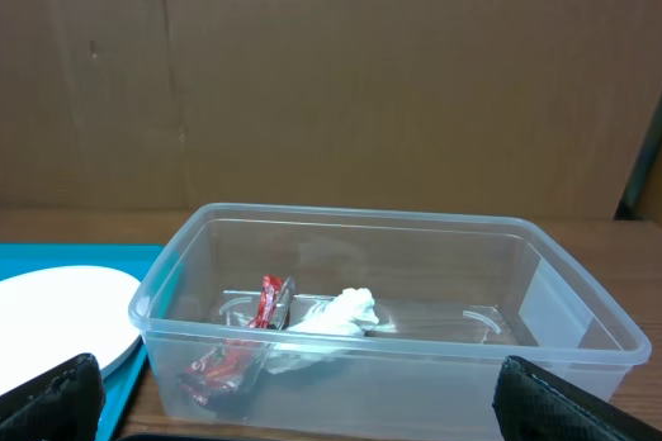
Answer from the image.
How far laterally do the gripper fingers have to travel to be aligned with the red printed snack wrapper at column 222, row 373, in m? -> Roughly 0.050 m to the left.
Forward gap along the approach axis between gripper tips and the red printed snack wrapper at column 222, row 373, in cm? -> Something like 13.3 cm.
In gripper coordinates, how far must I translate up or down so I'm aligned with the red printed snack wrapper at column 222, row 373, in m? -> It's 0.129 m down in the gripper's frame.
